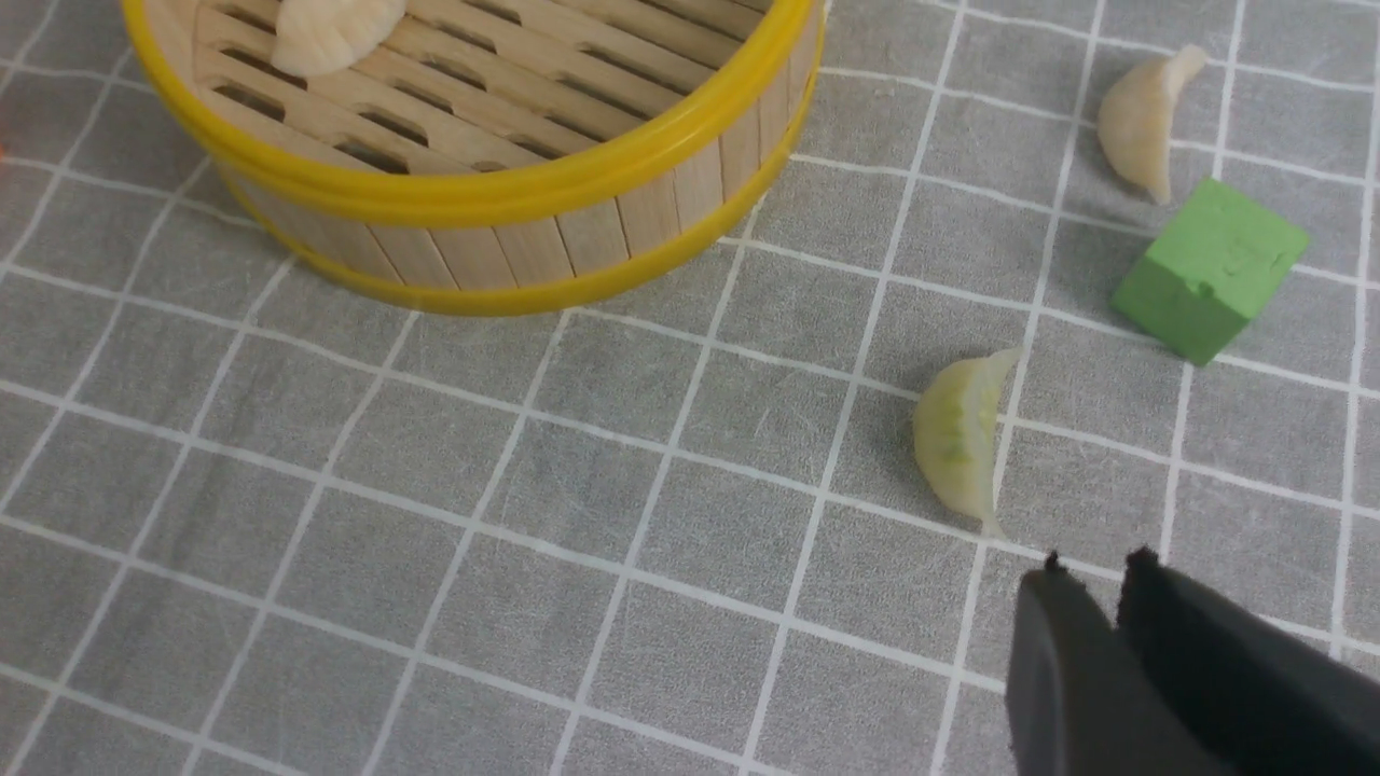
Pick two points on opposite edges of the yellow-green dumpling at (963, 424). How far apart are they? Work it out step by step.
Physical span ≈ 4.6 cm
Opposite edges: (955, 512), (969, 359)
Span in the image = √((969 - 955)² + (512 - 359)²) = 154 px
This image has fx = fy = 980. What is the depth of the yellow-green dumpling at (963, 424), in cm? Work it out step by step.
Distance = focal length · physical span / span in the image = 980 · 4.6 / 154 = 29.3 cm
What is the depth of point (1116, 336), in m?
0.313
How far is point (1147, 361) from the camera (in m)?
0.309
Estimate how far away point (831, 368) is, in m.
0.314
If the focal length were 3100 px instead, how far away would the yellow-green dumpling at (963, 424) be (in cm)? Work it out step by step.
Distance = focal length · physical span / span in the image = 3100 · 4.6 / 154 = 92.6 cm
